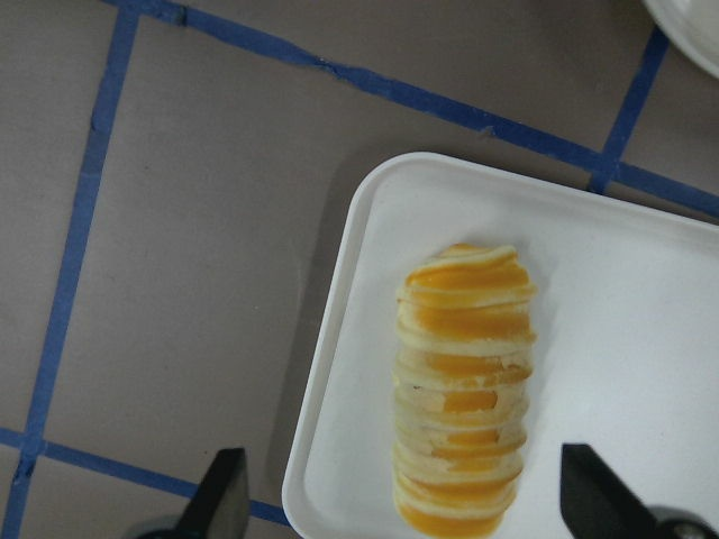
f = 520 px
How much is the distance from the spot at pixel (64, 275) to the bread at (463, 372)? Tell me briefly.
Approximately 202 mm.
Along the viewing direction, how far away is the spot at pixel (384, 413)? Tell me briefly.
Estimated at 278 mm.
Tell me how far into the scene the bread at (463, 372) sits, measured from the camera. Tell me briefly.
Somewhere near 229 mm.
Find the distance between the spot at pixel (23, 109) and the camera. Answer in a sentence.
That's 245 mm.
